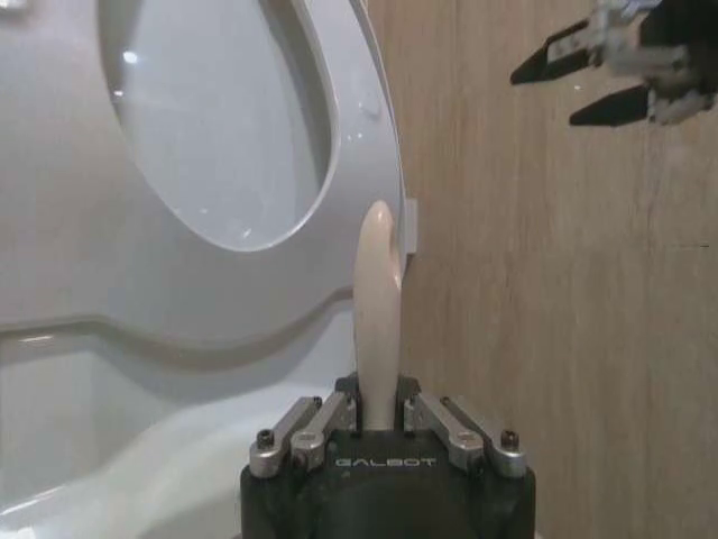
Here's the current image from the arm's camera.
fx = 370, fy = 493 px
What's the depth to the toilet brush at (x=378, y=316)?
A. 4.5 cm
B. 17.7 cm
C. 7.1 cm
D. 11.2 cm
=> B
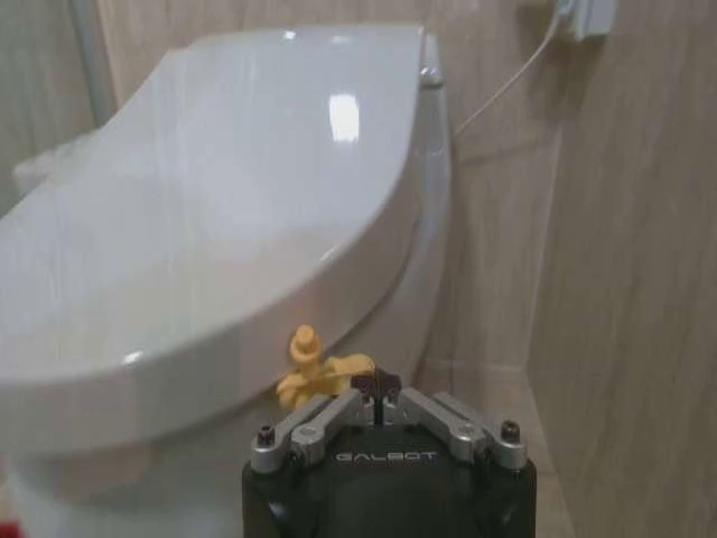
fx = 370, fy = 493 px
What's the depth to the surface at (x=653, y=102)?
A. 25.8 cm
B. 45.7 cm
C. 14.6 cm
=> B
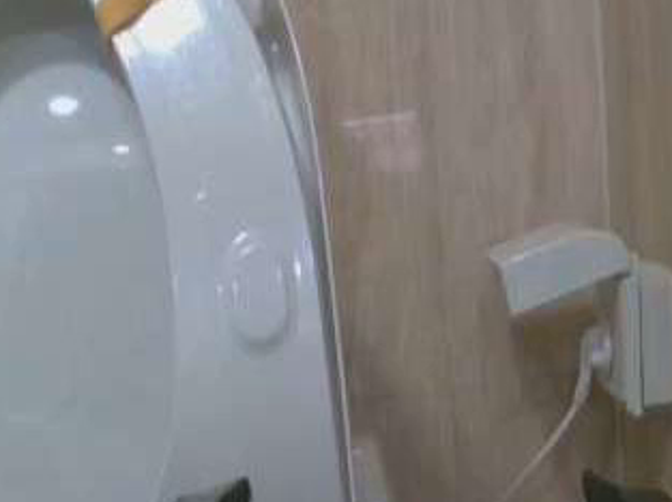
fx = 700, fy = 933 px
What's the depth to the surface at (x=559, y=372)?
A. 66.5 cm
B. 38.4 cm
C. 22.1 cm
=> A
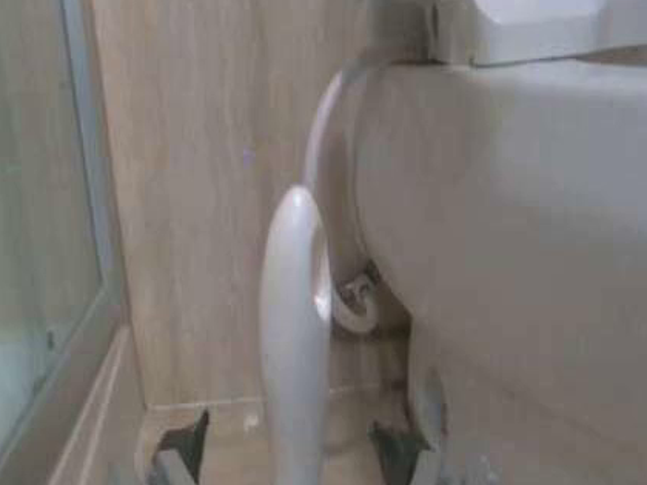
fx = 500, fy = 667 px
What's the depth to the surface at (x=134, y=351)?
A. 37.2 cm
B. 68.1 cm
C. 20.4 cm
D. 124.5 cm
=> B
